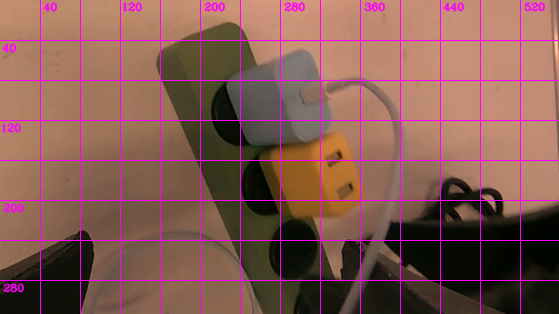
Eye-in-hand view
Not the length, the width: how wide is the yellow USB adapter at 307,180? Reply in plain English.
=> The yellow USB adapter at 307,180 measures 0.048 metres across.
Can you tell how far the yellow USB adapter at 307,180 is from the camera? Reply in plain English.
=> The yellow USB adapter at 307,180 has a depth from the camera of 0.219 metres.
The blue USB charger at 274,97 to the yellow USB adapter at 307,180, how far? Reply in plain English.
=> Measured point to point, the blue USB charger at 274,97 and the yellow USB adapter at 307,180 are 0.044 metres apart.
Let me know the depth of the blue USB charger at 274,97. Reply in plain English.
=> The blue USB charger at 274,97 is at a depth of 0.211 metres.
